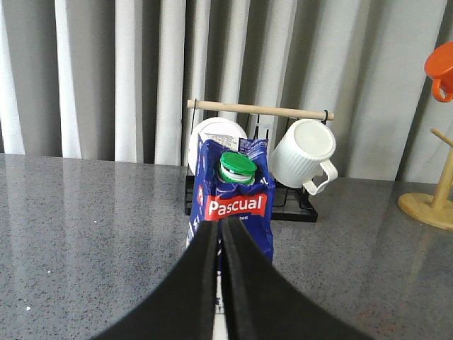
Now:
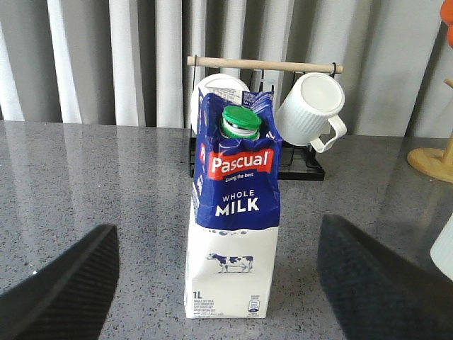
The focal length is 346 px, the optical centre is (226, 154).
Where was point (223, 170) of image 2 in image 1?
[219, 213]
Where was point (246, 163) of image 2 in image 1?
[241, 207]
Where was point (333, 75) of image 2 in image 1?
[324, 121]
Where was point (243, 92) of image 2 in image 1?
[240, 139]
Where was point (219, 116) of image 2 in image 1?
[217, 161]
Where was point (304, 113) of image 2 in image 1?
[297, 157]
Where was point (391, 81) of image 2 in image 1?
[381, 128]
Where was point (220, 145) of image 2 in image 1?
[217, 189]
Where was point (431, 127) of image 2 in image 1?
[420, 173]
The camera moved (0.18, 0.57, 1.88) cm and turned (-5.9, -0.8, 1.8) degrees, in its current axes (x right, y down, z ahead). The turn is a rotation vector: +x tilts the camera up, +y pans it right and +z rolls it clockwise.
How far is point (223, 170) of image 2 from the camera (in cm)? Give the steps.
In image 1: (219, 213)
Lens distortion: small
Corrected for the turn = (219, 213) rotated by (5.9, 0.8, -1.8) degrees = (225, 177)
Shift in y = 177 − 170 = 7 px, too small to triangulate
Depth ≈ 25.0 cm
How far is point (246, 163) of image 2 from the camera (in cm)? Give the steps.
In image 1: (241, 207)
Lens distortion: small
Corrected for the turn = (241, 207) rotated by (5.9, 0.8, -1.8) degrees = (247, 170)
Shift in y = 170 − 163 = 7 px, too small to triangulate
Depth ≈ 26.0 cm
